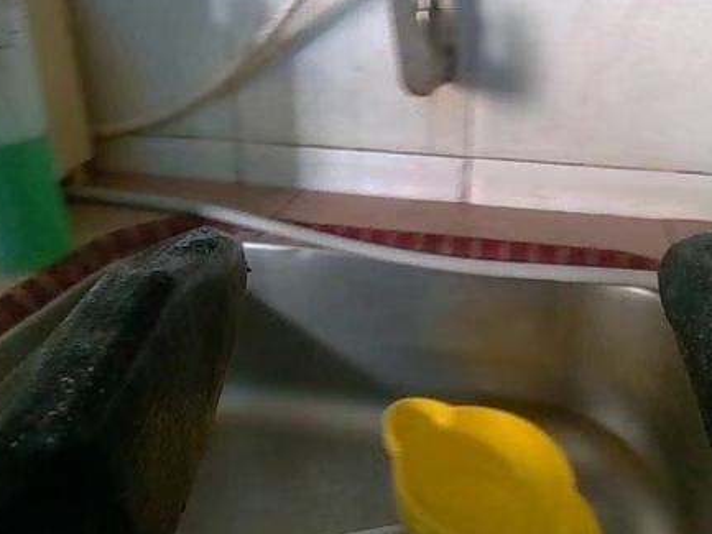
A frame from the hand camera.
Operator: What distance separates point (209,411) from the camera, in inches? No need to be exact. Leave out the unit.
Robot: 3
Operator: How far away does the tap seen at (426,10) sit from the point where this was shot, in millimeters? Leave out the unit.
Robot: 407
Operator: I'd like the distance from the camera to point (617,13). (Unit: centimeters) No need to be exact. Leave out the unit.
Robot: 42
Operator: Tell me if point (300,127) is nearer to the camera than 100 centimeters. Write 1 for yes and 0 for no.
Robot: 1
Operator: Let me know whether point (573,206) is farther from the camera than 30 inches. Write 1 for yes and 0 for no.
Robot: 0
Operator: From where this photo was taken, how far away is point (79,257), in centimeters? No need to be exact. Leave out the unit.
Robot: 44
